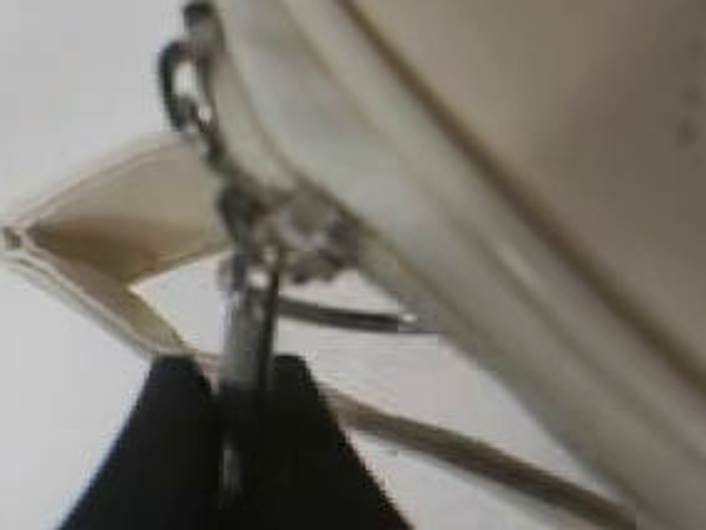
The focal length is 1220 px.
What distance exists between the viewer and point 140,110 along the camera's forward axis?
0.246m

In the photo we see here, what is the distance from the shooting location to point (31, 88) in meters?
0.255

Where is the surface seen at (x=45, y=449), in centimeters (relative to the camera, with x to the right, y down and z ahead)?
(-6.0, 3.6, 23.7)

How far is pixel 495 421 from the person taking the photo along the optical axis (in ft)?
0.696

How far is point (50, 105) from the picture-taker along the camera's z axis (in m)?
0.252

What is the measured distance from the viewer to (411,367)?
218 mm

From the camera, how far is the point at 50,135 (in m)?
0.251

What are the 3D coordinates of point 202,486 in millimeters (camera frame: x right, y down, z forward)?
(-12, 17, 95)

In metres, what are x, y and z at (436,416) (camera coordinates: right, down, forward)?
(0.014, 0.026, 0.215)

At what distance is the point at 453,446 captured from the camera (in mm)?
214

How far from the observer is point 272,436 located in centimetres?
10.1

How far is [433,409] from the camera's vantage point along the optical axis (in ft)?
0.708
